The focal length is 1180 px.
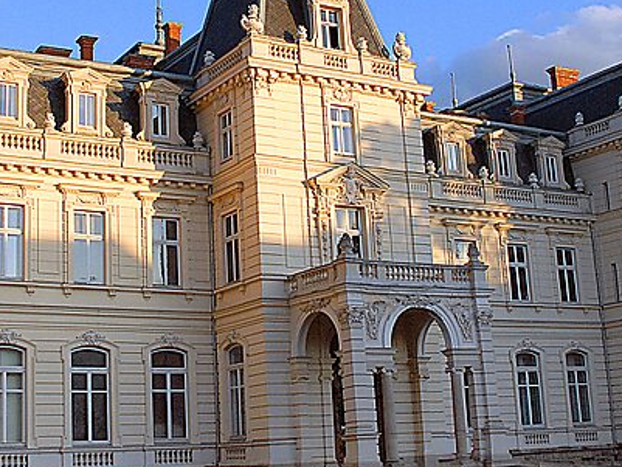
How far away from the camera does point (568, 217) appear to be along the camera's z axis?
46.7 m

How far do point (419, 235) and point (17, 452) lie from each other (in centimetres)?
1441

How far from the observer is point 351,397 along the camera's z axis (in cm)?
3295

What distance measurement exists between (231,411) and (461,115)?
18.2m

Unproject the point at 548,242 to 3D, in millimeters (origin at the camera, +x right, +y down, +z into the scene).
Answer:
(9127, 327, 46365)

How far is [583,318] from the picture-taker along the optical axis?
4657 cm

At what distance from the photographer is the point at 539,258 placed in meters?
45.9

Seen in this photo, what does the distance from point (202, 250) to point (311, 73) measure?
6684mm

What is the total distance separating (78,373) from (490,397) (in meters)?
12.2

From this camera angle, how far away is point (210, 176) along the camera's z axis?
3849 cm

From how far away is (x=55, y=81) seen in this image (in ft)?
122

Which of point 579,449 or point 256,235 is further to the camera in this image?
point 579,449

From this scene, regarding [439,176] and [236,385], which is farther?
[439,176]

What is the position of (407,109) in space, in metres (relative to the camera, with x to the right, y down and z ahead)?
(3.22, -4.17, 39.69)

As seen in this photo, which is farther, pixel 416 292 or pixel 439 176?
pixel 439 176

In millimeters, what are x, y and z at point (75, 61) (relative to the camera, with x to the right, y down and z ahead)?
(-7565, -5516, 37257)

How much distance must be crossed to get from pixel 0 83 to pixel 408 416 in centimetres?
1632

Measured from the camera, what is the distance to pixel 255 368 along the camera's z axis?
117ft

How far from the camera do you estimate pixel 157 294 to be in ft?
121

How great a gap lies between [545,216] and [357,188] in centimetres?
1129

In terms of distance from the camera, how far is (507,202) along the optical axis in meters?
45.6
